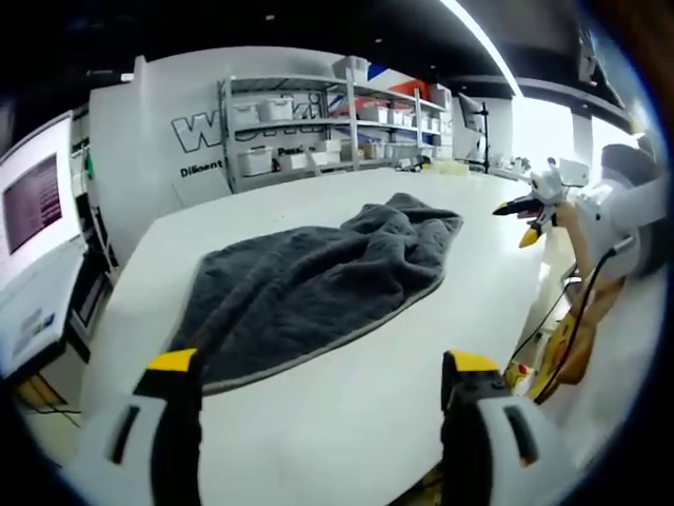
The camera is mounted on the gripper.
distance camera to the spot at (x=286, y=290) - 28 centimetres
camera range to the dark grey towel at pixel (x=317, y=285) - 29 centimetres
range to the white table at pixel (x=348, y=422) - 14 centimetres
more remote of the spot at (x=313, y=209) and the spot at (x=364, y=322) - the spot at (x=313, y=209)
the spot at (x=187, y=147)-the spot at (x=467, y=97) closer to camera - the spot at (x=467, y=97)
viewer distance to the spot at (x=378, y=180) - 103 centimetres
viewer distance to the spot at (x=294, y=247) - 36 centimetres
